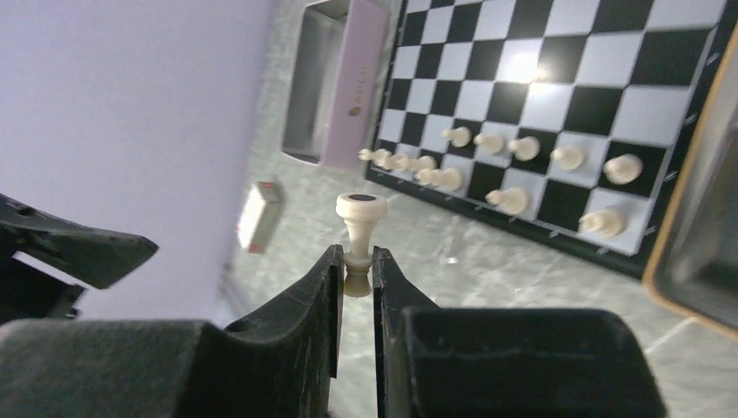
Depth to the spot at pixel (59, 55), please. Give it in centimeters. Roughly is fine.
about 54 centimeters
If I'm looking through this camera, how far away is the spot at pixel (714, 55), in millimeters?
about 196 millimeters
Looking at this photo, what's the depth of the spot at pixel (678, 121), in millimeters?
about 207 millimeters
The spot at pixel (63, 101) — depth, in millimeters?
about 556 millimeters
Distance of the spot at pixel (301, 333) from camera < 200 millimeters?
yes
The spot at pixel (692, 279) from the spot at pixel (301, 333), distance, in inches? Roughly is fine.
about 9 inches
